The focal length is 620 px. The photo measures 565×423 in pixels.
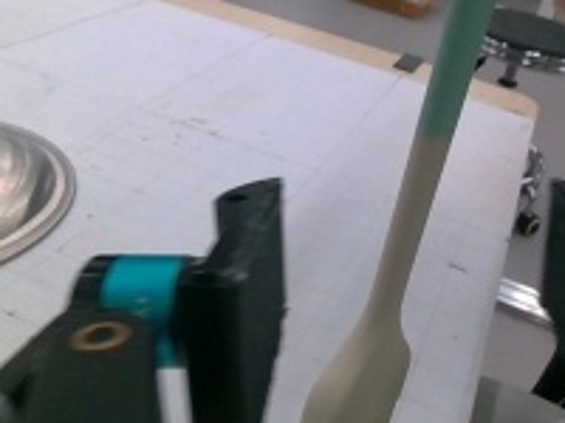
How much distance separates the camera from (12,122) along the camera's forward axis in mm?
379

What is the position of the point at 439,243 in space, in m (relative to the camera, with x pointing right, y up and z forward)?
(0.087, -0.018, 0.331)

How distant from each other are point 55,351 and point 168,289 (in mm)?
18

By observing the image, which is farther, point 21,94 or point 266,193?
point 21,94

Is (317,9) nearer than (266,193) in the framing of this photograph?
No

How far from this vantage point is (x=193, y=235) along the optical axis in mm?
312

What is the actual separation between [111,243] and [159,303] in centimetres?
22.8

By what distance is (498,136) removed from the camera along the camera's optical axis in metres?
0.456

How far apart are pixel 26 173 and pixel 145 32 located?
23.4cm

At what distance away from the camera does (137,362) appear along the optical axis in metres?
0.064

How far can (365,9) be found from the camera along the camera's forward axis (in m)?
2.776

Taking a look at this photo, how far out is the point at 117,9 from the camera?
55.5cm

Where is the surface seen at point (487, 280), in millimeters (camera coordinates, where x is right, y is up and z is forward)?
(107, -36, 311)

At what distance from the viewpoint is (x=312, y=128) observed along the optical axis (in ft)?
1.388

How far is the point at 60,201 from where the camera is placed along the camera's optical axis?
31.7cm

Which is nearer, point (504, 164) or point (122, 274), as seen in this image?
point (122, 274)

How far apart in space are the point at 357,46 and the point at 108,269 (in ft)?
1.786
